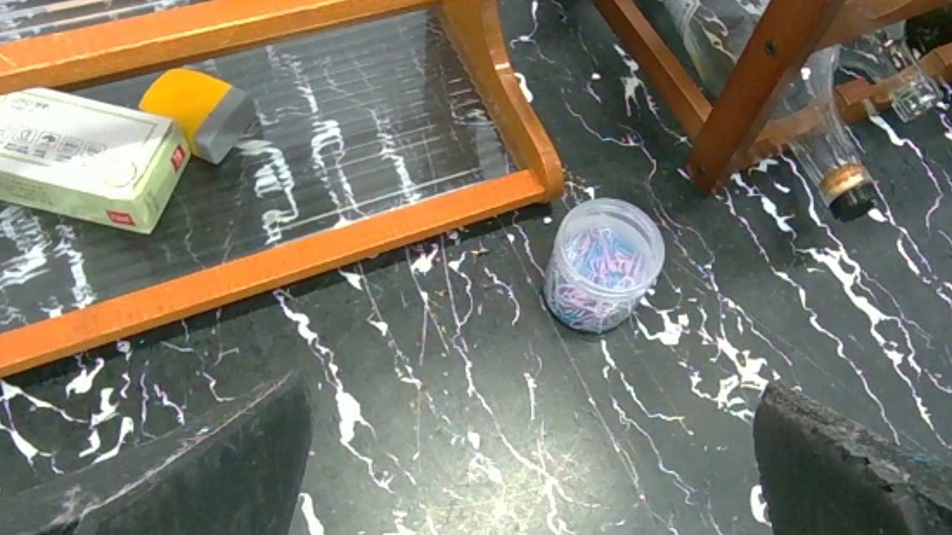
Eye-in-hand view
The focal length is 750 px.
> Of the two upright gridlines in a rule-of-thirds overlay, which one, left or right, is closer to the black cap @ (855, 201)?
right
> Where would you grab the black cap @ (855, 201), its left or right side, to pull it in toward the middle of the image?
left
